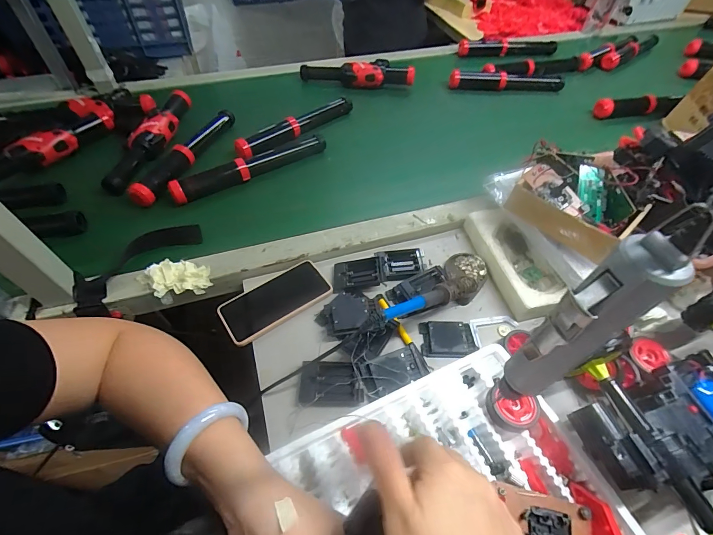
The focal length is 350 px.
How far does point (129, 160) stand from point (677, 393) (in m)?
0.913

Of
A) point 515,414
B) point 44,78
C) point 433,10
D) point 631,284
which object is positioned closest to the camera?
point 631,284

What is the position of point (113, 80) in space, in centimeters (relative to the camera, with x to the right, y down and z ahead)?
(-62.4, -48.0, 89.4)

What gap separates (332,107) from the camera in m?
0.816

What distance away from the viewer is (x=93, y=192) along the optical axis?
645mm

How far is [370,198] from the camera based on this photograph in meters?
0.673

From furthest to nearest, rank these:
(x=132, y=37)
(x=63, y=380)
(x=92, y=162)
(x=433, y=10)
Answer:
(x=433, y=10)
(x=132, y=37)
(x=92, y=162)
(x=63, y=380)

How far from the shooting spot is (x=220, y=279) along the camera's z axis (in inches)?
21.58

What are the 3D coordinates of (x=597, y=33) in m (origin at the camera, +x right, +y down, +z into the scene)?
(0.813, -0.789, 1.172)

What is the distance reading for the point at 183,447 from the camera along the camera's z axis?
10.62 inches

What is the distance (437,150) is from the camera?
2.735ft

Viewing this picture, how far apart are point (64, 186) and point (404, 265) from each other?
2.094 ft

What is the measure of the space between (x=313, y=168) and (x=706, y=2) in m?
1.708

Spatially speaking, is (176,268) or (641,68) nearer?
(176,268)

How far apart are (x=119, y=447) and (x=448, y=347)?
635 millimetres

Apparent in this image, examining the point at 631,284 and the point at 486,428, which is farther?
the point at 486,428

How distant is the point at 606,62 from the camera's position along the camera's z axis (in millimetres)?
1007

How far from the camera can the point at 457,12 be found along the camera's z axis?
1316 millimetres

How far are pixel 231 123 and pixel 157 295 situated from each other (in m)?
0.476

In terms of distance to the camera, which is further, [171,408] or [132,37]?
[132,37]

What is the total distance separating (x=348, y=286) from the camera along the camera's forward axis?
0.543 m

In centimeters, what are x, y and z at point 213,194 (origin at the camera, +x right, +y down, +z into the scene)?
(-27.3, -14.0, 66.5)

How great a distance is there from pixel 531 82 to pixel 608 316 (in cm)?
97.2
